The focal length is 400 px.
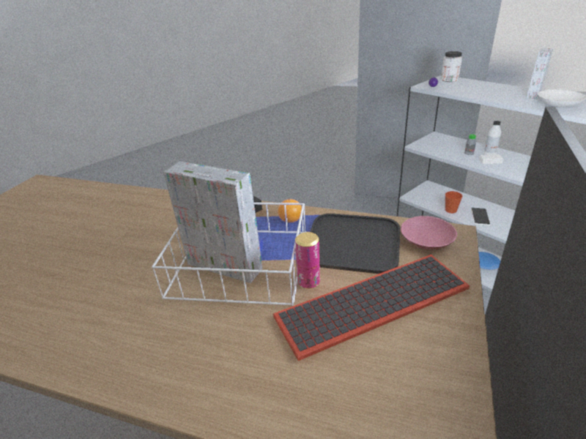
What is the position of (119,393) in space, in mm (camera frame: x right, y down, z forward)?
(-325, 325, 740)

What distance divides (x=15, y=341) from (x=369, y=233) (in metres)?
0.885

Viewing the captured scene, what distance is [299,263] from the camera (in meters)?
0.906

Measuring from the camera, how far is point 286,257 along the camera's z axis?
3.443 ft

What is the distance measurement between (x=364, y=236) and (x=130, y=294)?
62.6 centimetres

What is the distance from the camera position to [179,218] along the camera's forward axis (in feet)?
3.149

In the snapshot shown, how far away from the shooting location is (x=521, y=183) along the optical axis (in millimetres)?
1644

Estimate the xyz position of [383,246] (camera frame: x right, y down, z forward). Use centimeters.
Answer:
(24.1, 7.3, 105.6)

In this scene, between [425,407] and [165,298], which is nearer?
[425,407]

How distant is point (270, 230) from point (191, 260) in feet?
0.811

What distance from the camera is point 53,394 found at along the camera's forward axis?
29.94 inches

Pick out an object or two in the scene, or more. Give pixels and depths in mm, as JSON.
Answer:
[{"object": "box", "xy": [215, 218], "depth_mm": 902}, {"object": "tray", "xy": [357, 242], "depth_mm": 1079}, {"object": "keyboard", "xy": [366, 305], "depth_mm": 865}, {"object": "bowl", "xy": [428, 232], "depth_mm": 1098}]

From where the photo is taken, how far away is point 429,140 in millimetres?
2067

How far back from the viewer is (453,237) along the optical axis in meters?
1.041

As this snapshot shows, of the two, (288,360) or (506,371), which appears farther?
(506,371)

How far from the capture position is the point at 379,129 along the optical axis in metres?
2.553

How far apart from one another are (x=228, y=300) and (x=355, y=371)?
33.4 centimetres

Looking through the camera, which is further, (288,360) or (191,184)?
(191,184)
